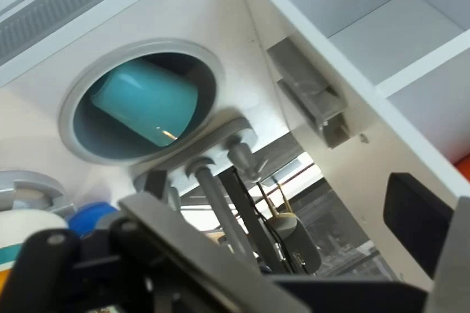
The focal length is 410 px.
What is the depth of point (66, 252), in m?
0.097
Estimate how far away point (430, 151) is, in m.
0.195
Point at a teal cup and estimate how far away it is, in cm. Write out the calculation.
Position in the image: (145, 96)
Edges: (127, 126), (163, 68)
Size in pixels = √((163 - 127)² + (126 - 68)²) = 68 px
Physical size ≈ 6.5 cm
Depth = focal length × physical size / size in pixels = 410 × 6.5 / 68 = 39.2 cm
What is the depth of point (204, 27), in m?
0.337
